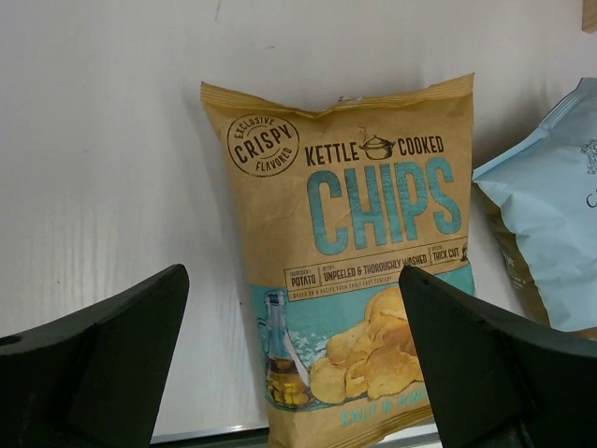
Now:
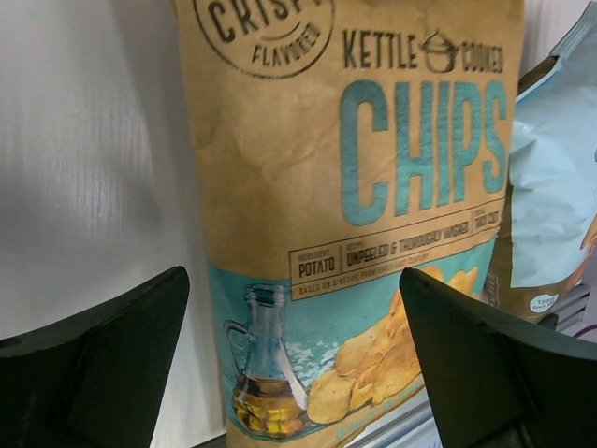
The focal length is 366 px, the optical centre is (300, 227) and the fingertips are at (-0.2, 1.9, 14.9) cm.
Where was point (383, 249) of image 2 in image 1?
[351, 271]
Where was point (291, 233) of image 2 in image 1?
[284, 258]
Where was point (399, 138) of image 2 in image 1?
[351, 201]
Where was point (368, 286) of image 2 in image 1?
[343, 296]
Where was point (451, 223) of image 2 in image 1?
[408, 255]
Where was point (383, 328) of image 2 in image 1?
[363, 331]
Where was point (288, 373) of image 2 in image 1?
[293, 354]
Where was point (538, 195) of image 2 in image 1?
[537, 239]
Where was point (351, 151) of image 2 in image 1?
[317, 210]
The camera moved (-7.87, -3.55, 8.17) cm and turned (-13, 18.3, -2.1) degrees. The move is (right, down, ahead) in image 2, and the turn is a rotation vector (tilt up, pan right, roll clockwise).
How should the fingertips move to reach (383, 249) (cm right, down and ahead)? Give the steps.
In image 1: (351, 271)
Lens distortion: small
With the camera's turn undone = (351, 271) rotated by (13, -18.3, 2.1) degrees = (232, 187)
Shift in x = 232 − 383 = -151 px
Pixels from centre = 232 − 300 = -68 px
Depth = (focal length × move right − pixels from centre × move ahead) ÷ shift = (366 × (-7.87) − (-68) × 8.17) ÷ (-151) = (-2880.42 − (-555.56)) ÷ (-151) = -2324.86 ÷ (-151) = 15.4 cm
Right of the camera = (x − centre x) × depth ÷ focal length = (383 − 300) × 15.4 ÷ 366 = 3.5 cm
Down from the camera = (y − centre y) × depth ÷ focal length = (249 − 227) × 15.4 ÷ 366 = 0.9 cm
Offset = (right, down, depth) − fingertips = (3.5, 0.9, 15.4) − (-0.2, 1.9, 14.9) = (3.7, -1.0, 0.5) cm
Between the fingers? maybe
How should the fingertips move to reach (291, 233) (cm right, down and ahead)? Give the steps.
In image 1: (284, 258)
Lens distortion: small
With the camera's turn undone = (284, 258) rotated by (13, -18.3, 2.1) degrees = (160, 170)
Shift in x = 160 − 291 = -131 px
Pixels from centre = 160 − 300 = -140 px
Depth = (focal length × move right − pixels from centre × move ahead) ÷ shift = (366 × (-7.87) − (-140) × 8.17) ÷ (-131) = (-2880.42 − (-1143.8)) ÷ (-131) = -1736.62 ÷ (-131) = 13.3 cm
Right of the camera = (x − centre x) × depth ÷ focal length = (291 − 300) × 13.3 ÷ 366 = -0.3 cm
Down from the camera = (y − centre y) × depth ÷ focal length = (233 − 227) × 13.3 ÷ 366 = 0.2 cm
Offset = (right, down, depth) − fingertips = (-0.3, 0.2, 13.3) − (-0.2, 1.9, 14.9) = (-0.1, -1.7, -1.6) cm
Between the fingers? no
